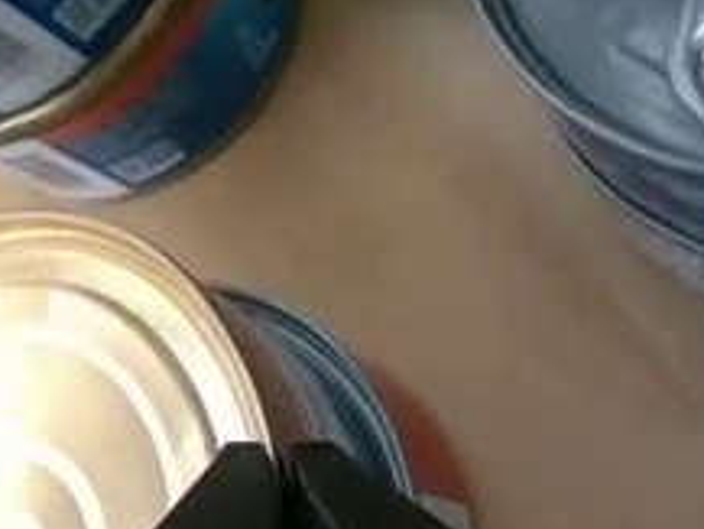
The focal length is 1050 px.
Estimate depth: the spot at x=66, y=468.
[A] 12 cm
[B] 19 cm
=> A
Estimate depth: the gold-topped can at x=1, y=520.
[A] 12 cm
[B] 19 cm
=> A
Estimate depth: the spot at x=160, y=459.
[A] 44 cm
[B] 6 cm
[C] 22 cm
[D] 12 cm
=> D
Estimate depth: the spot at x=413, y=258.
[A] 42 cm
[B] 199 cm
[C] 19 cm
[D] 91 cm
=> C
Estimate depth: the spot at x=439, y=47.
[A] 106 cm
[B] 35 cm
[C] 61 cm
[D] 20 cm
=> D
Estimate depth: the spot at x=433, y=264.
[A] 32 cm
[B] 19 cm
=> B
Compute the depth difference, the spot at x=549, y=196 minus the spot at x=89, y=245.
[A] 6 cm
[B] 11 cm
=> A
How far is the gold-topped can at x=1, y=520 from the spot at x=433, y=264?
[A] 2 cm
[B] 1 cm
[C] 4 cm
[D] 9 cm
=> D
